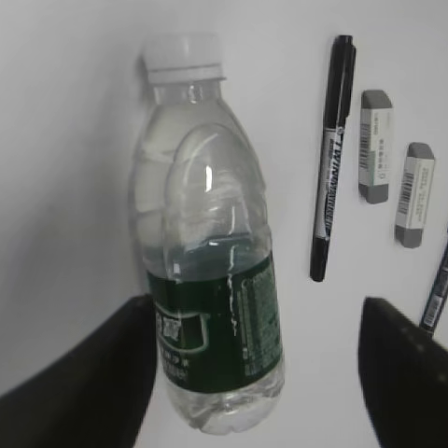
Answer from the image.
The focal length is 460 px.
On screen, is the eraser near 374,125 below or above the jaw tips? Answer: above
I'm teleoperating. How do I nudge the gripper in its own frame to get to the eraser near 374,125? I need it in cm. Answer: right by 6.9 centimetres, then up by 2.3 centimetres, then forward by 15.9 centimetres
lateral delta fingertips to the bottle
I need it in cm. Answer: left by 2.2 centimetres
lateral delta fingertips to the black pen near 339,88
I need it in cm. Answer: right by 4.6 centimetres
